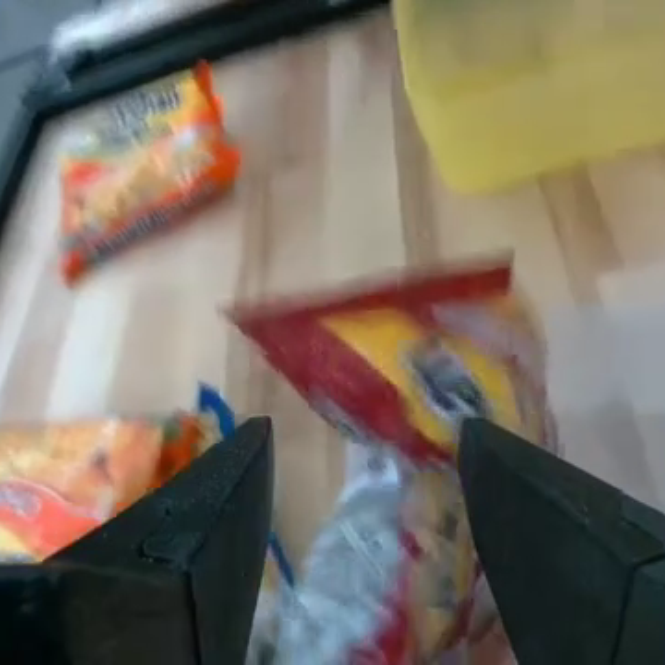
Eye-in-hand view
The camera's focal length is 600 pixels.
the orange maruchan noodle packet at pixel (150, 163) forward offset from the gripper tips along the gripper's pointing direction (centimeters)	32
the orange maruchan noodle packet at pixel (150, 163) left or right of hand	left
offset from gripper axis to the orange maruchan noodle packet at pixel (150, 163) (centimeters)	12 to the left, then 3 up
